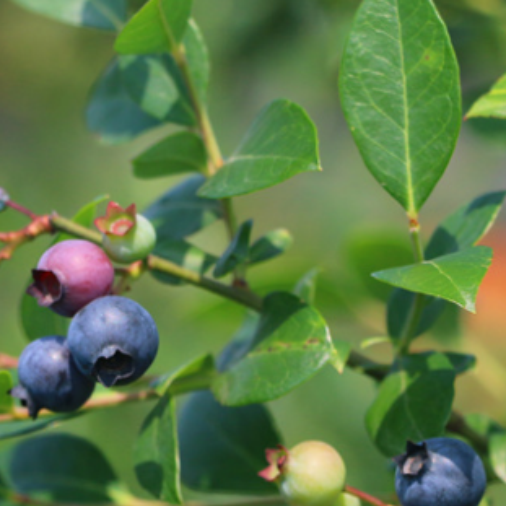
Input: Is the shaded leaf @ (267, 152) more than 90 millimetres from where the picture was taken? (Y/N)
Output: Y.
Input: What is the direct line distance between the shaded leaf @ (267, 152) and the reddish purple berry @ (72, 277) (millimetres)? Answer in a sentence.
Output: The 3D distance between the shaded leaf @ (267, 152) and the reddish purple berry @ (72, 277) comes to 37 millimetres.
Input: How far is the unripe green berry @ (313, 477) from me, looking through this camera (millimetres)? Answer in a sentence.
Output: From where the picture was taken, the unripe green berry @ (313, 477) is about 205 millimetres away.
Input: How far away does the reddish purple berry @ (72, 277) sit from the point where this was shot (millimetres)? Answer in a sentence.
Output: The reddish purple berry @ (72, 277) has a depth from the camera of 208 millimetres.
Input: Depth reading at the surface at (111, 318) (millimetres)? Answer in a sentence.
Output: The camera's distance to the surface at (111, 318) comes out to 203 millimetres.
